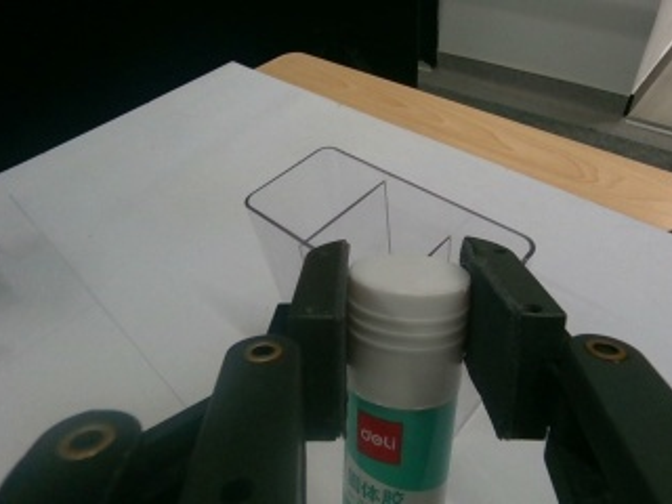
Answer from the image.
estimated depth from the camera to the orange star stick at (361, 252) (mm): not in frame
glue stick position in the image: (406, 362)
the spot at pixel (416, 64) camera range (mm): 1339
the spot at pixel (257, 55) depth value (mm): 1169
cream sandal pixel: cream sandal not found
